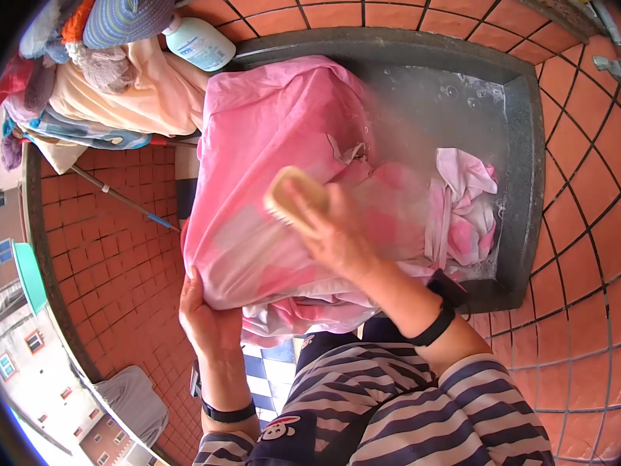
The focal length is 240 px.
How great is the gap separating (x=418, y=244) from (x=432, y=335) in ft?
0.734

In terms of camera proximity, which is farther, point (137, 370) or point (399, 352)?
point (137, 370)

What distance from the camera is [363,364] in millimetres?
356

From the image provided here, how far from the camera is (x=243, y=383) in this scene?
0.866ft

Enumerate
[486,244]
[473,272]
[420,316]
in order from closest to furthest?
[420,316]
[486,244]
[473,272]

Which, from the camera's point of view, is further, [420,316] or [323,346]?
[323,346]

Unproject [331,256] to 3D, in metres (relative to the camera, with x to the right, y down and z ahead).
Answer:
(0.026, 0.030, 0.302)

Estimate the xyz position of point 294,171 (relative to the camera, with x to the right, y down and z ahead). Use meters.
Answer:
(-0.021, -0.080, 0.304)

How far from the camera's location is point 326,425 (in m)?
0.218

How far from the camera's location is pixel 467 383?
185 millimetres

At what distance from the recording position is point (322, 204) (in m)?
0.306

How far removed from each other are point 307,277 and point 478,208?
0.424 m

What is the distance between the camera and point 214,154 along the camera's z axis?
328mm

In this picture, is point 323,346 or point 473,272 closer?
point 473,272

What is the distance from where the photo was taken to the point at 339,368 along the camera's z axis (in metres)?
0.371

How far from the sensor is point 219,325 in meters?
0.252

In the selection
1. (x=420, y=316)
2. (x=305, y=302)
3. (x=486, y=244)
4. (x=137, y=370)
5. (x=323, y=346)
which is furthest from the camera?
(x=137, y=370)

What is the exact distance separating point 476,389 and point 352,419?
160 mm

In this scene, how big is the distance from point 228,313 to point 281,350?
1.287 m

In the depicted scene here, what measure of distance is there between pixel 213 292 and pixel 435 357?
0.297 meters

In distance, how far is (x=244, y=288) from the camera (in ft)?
0.886

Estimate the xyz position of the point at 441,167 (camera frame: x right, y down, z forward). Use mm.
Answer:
(272, -138, 431)

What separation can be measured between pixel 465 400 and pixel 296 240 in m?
0.297
